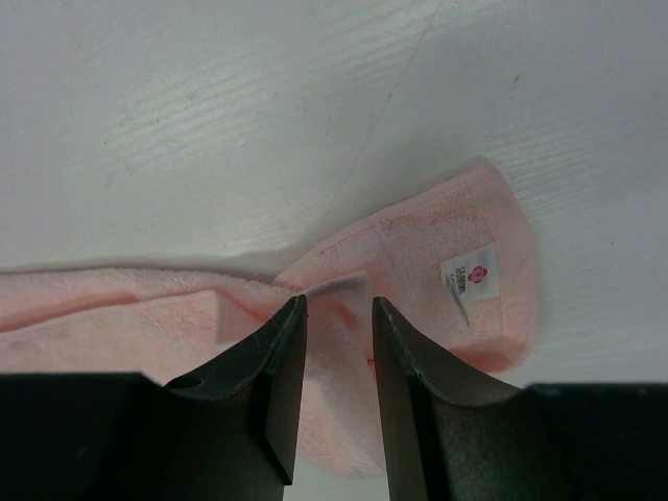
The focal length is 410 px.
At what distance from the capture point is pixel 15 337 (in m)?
0.297

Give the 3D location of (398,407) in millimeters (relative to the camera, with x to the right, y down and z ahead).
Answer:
(11, 30, 83)

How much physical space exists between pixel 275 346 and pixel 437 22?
135 mm

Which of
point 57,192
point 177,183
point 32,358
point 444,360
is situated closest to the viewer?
point 444,360

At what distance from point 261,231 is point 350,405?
0.104m

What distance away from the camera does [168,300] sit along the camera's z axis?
0.248m

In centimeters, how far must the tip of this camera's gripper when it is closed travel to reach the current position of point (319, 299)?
6.1

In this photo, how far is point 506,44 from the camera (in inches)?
6.01

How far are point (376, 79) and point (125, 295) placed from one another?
197 mm

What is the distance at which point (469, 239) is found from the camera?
19.0 centimetres

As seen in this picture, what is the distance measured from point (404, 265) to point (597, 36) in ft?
0.386

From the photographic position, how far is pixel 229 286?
9.12 inches

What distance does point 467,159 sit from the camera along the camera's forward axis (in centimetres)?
17.4

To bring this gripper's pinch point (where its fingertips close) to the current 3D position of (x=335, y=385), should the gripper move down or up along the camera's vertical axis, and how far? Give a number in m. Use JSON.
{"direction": "down", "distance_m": 0.050}

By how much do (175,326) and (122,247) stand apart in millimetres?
57

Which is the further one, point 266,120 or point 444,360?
point 266,120

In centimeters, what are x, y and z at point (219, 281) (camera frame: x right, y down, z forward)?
(-7.0, 1.4, 23.3)

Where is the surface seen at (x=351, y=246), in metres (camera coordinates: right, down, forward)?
(0.004, -0.005, 0.203)

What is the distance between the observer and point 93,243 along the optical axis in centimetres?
24.4

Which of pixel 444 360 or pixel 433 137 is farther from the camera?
pixel 433 137

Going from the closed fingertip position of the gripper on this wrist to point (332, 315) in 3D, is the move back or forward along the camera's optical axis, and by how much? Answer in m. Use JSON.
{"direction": "forward", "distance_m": 0.061}

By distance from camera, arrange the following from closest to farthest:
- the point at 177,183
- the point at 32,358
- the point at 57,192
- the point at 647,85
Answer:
the point at 647,85
the point at 177,183
the point at 57,192
the point at 32,358

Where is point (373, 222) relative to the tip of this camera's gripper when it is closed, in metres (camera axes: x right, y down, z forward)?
(0.016, -0.034, 0.047)

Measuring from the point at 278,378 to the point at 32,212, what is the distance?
0.784ft

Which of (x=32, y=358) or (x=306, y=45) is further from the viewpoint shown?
(x=32, y=358)

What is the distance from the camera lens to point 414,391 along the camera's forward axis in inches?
2.67

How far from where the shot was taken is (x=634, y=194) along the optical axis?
0.545 feet
